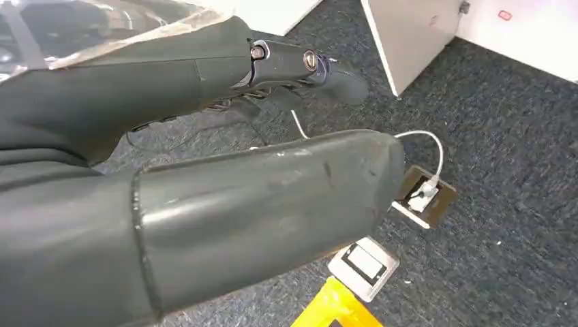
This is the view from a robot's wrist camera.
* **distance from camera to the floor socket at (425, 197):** 26.4 in.
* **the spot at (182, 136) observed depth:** 37.5 in.
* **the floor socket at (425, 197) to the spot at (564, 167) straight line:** 12.0 in.
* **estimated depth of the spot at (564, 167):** 25.0 in.
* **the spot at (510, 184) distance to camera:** 25.5 in.
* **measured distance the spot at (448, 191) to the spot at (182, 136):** 31.1 in.
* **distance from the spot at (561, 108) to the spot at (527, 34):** 7.7 in.
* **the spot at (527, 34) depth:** 27.5 in.
